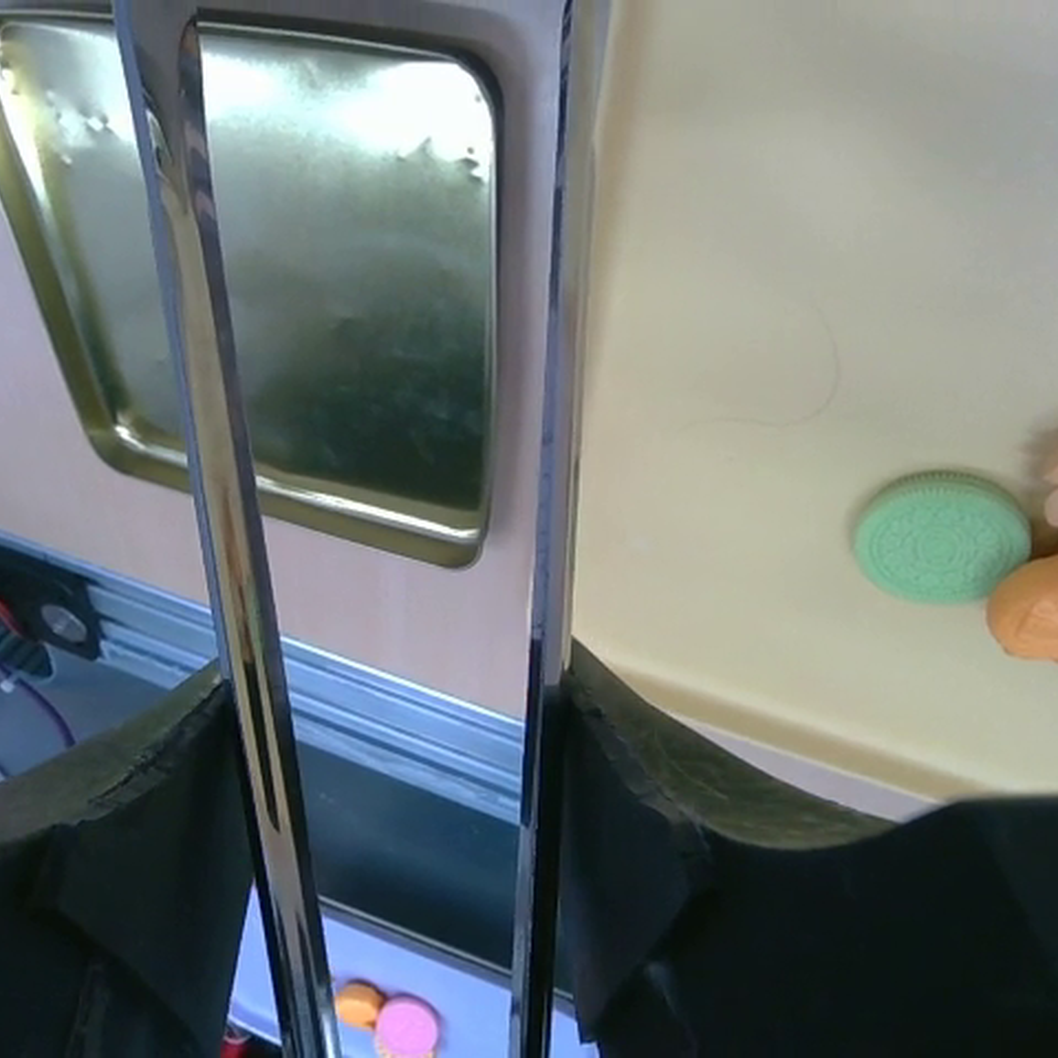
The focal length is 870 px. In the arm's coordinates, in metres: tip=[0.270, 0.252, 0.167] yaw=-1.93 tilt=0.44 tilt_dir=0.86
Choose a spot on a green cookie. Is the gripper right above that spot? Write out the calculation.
Green cookie: at (944, 536)
Going straight down, the gripper lands at: (614, 306)
Gap right in the picture ≈ 0.101 m
Gap up in the picture ≈ -0.049 m
Picture right, in the arm's axes = (cos(yaw), sin(yaw)) = (cos(-1.93), sin(-1.93)) = (-0.352, -0.936)
Picture up, in the arm's axes = (-sin(yaw), cos(yaw)) = (0.936, -0.352)
Move = gap right * picture right + gap up * picture up = 0.101 * (-0.352, -0.936) + (-0.049) * (0.936, -0.352) = (-0.081, -0.077) m
New position = tip + move = (0.270, 0.252) + (-0.081, -0.077) = (0.189, 0.175) m
Length of the move = sqrt((-0.081)^2 + (-0.077)^2) = 0.112 m
Lined up (within 0.02 m)? 0.112 >= 0.02, so no
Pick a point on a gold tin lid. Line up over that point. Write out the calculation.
Gold tin lid: at (278, 243)
Going straight down, the gripper lands at: (614, 306)
Gap right in the picture ≈ -0.107 m
Gap up in the picture ≈ 0.003 m
Picture right, in the arm's axes = (cos(yaw), sin(yaw)) = (cos(-1.93), sin(-1.93)) = (-0.352, -0.936)
Picture up, in the arm's axes = (-sin(yaw), cos(yaw)) = (0.936, -0.352)
Move = gap right * picture right + gap up * picture up = -0.107 * (-0.352, -0.936) + 0.003 * (0.936, -0.352) = (0.040, 0.099) m
New position = tip + move = (0.270, 0.252) + (0.040, 0.099) = (0.310, 0.351) m
Length of the move = sqrt(0.040^2 + 0.099^2) = 0.107 m
Lined up already (within 0.02 m)? 0.107 >= 0.02, so no
